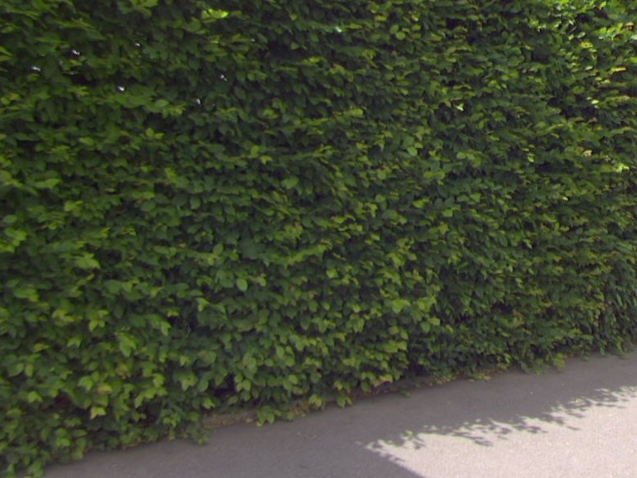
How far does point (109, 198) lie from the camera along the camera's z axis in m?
4.25

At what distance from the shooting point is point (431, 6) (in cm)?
504

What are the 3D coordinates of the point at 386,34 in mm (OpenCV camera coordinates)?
(412, -1173, 4754)

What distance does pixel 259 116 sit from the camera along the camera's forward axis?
4565mm

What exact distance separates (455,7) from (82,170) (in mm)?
2887

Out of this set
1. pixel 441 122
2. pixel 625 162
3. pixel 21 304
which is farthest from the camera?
pixel 625 162

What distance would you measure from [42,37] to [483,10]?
294 centimetres

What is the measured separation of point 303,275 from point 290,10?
4.88 feet

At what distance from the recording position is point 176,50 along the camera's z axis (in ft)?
14.0

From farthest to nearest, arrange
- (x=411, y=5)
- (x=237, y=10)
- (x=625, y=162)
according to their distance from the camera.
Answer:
(x=625, y=162)
(x=411, y=5)
(x=237, y=10)

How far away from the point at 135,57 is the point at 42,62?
1.45 ft

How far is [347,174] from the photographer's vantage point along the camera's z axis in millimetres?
4820

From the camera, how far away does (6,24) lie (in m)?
3.79

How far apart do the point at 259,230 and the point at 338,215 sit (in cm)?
47

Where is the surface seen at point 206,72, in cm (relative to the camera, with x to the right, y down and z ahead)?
(-58, -85, 435)

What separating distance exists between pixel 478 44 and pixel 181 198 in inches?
87.1

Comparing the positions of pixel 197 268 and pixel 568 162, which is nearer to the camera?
pixel 197 268

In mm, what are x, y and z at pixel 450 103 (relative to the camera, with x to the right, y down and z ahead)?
(865, -848, 5168)

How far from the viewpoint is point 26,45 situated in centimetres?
389

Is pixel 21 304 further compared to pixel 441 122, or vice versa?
pixel 441 122

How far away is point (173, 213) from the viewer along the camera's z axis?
14.3 ft

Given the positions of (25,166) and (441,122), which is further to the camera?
(441,122)

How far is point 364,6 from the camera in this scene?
4683mm
